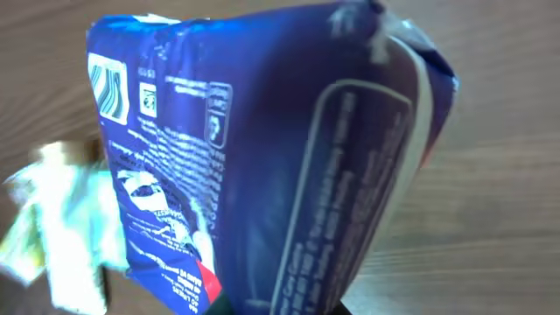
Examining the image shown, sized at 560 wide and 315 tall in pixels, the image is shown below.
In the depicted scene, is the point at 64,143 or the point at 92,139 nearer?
the point at 64,143

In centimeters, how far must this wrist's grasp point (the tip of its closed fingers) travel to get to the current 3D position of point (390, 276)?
20.8

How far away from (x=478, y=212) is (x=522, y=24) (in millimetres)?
151

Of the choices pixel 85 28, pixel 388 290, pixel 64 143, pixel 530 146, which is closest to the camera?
pixel 530 146

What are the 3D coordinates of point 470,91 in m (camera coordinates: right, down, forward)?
(0.158, -0.053, 0.230)

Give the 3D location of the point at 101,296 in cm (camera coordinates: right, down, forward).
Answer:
(-21.0, 16.8, 33.6)

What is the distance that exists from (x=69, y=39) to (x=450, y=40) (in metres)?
0.403

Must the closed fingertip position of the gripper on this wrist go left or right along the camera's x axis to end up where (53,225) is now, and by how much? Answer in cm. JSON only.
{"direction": "left", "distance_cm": 23.9}

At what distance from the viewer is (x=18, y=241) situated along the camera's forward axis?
1.040ft

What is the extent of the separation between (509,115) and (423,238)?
4.82 inches

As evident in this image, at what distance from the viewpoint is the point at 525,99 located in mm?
221

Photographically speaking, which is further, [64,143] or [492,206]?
[64,143]

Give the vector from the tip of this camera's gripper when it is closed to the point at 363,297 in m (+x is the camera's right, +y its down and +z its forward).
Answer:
(0.082, 0.098, 0.172)

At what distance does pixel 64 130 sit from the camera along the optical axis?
345 millimetres

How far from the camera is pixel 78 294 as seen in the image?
0.334 m

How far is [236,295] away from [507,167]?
25.7 cm

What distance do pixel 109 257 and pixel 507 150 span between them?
0.396 meters

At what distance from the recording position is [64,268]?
0.319m

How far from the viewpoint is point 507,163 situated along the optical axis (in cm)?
22.8

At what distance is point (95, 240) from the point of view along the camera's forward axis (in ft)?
1.037

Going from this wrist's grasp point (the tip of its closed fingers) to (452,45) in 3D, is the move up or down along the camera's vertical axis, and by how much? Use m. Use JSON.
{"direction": "up", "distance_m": 0.126}

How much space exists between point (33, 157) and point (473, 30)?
0.502 metres

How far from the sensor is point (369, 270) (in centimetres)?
26.3

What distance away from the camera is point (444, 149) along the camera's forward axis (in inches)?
9.39

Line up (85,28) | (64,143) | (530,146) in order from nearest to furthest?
(530,146) → (64,143) → (85,28)

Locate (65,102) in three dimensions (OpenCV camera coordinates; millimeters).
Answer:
(-258, -65, 341)
